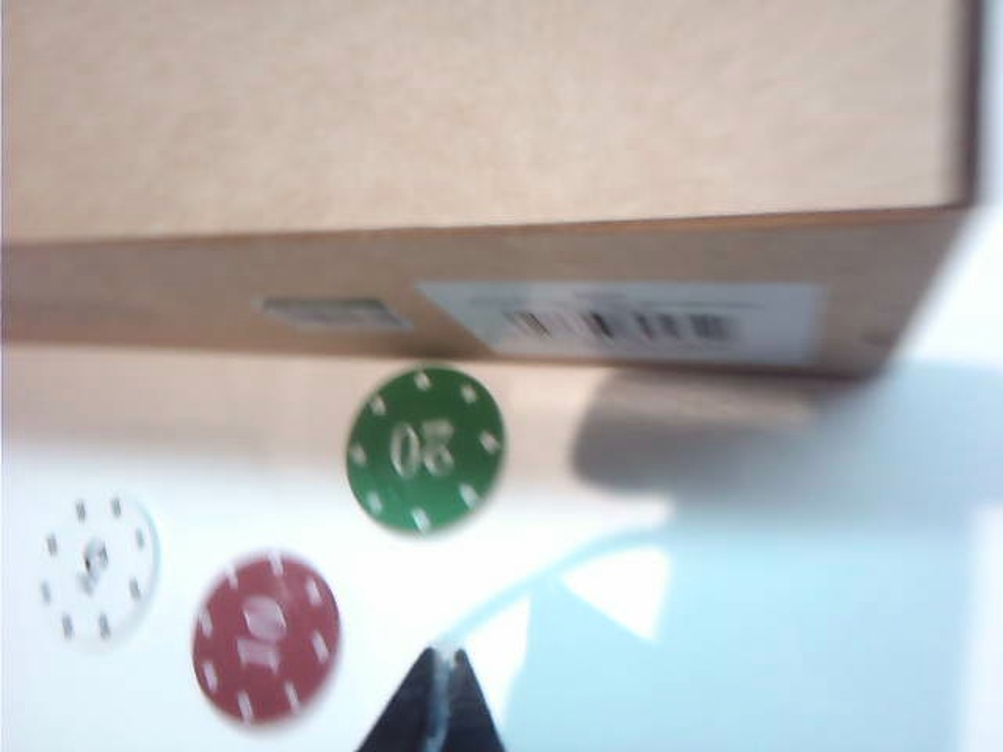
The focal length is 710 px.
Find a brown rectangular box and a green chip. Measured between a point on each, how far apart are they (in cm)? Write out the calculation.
Brown rectangular box: at (469, 141), depth ≈ 9.4 cm
Green chip: at (423, 448), depth ≈ 16.0 cm
Gap across the image ≈ 5.0 cm
Depth gap = 16.0 - 9.4 = 6.6 cm
Total distance = √(gap across the image² + depth gap²) = √(5.0² + 6.6²) = 8.3 cm
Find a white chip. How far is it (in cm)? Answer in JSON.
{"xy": [97, 567], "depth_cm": 18.3}
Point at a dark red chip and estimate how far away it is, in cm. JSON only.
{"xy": [267, 638], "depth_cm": 16.2}
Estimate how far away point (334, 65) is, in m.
0.105
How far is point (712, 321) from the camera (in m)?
0.112
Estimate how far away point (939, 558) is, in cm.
12.4
